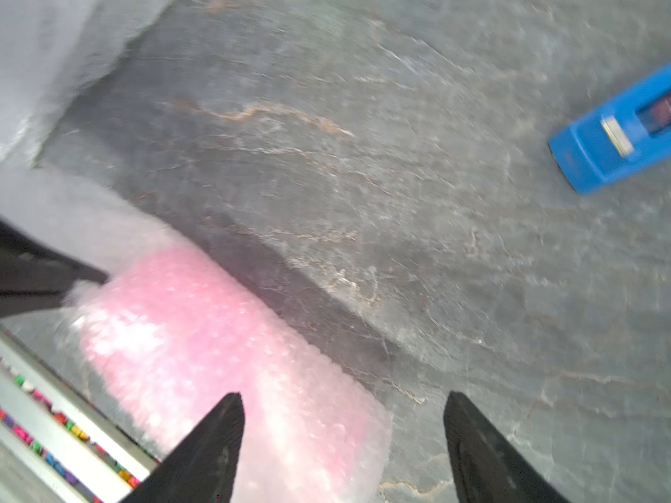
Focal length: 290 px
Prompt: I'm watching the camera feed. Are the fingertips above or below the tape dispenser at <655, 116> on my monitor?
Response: below

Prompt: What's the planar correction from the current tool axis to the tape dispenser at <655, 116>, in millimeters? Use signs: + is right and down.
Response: 218, -76

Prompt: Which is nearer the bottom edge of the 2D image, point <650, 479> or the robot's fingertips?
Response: point <650, 479>

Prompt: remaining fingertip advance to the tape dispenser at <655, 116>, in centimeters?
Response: 15.7

